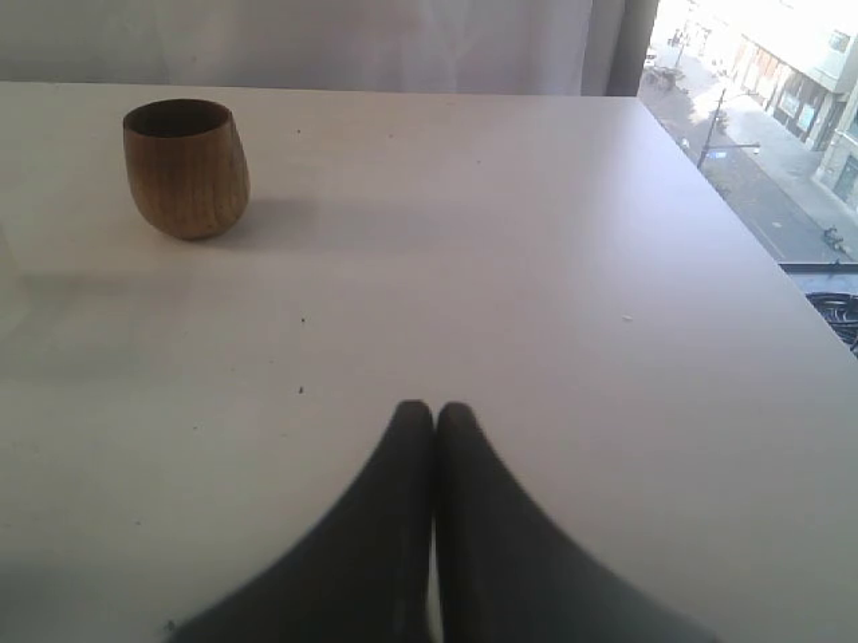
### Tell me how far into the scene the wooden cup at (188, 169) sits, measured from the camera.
41.8 centimeters.

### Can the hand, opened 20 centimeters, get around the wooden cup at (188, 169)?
Yes.

